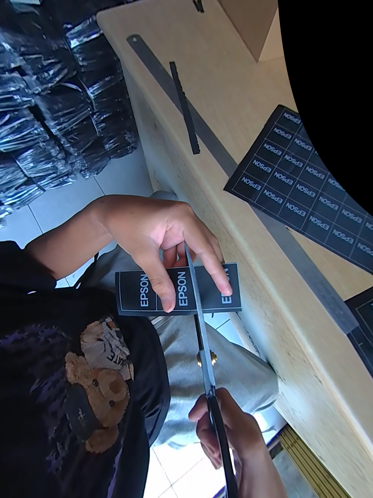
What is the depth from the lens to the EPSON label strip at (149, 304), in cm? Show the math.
Edges: (115, 294), (239, 285)
Physical size across the view ≈ 12.0 cm
Apparent size = sqrt((239 - 115)^2 + (294 - 285)^2) = 124 px
Focal length ≈ 180 px
Depth = focal length * physical size / apparent size = 180 * 12.0 / 124 = 17.4 cm
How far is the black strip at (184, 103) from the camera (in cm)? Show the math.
Edges: (172, 61), (197, 154)
Physical size across the view ≈ 17.1 cm
Apparent size = sqrt((197 - 172)^2 + (154 - 61)^2) = 96 px
Depth = focal length * physical size / apparent size = 180 * 17.1 / 96 = 32.1 cm
